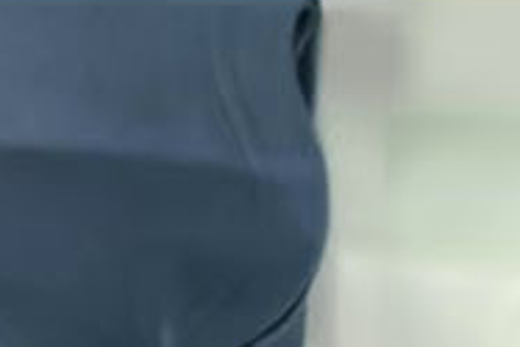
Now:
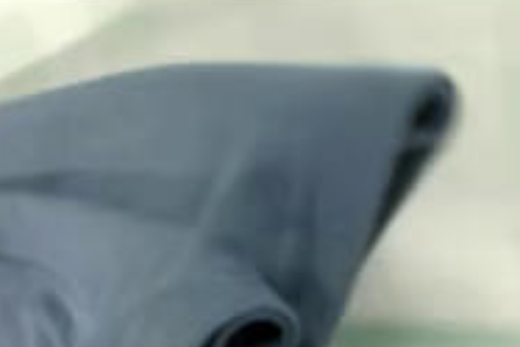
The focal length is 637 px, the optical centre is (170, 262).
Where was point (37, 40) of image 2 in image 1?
out of view
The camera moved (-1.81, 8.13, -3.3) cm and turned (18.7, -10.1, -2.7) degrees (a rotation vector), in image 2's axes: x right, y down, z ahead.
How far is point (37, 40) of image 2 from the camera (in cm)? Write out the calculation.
Same point in image 1: out of view, so can't triangulate
Depth by eye ≈ 30.6 cm
